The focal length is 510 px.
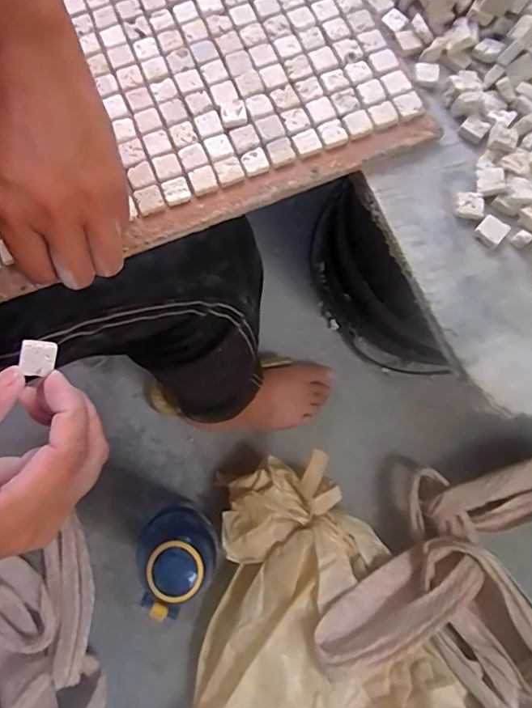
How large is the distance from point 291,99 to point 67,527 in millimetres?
592

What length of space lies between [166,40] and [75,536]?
592mm

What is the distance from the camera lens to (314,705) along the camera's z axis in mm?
666

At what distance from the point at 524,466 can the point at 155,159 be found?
2.204 ft

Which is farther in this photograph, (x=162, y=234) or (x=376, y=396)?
(x=376, y=396)

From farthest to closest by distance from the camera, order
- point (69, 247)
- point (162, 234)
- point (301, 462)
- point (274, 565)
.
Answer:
point (301, 462) → point (274, 565) → point (162, 234) → point (69, 247)

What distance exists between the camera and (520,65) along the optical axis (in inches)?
13.08

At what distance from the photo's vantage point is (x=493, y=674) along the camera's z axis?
715 millimetres

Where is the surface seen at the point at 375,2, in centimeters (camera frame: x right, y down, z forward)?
(7.4, -24.4, 34.5)

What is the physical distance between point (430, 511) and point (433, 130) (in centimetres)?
56.1

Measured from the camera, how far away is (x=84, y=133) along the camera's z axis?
9.19 inches

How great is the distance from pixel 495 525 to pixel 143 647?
0.505 meters

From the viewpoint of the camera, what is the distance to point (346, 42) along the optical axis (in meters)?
0.332

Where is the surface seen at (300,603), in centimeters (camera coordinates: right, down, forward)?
(3.6, 30.3, 66.7)

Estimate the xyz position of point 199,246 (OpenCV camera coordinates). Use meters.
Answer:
(-0.046, -0.073, 0.334)

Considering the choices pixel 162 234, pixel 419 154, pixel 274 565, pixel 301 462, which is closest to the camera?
pixel 162 234

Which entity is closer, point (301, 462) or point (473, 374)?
point (473, 374)

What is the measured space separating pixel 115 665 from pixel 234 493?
10.40 inches

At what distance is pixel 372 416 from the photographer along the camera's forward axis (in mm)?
801

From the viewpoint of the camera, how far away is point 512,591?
0.715 metres

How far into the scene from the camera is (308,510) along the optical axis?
696 millimetres

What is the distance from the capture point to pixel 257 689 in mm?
658
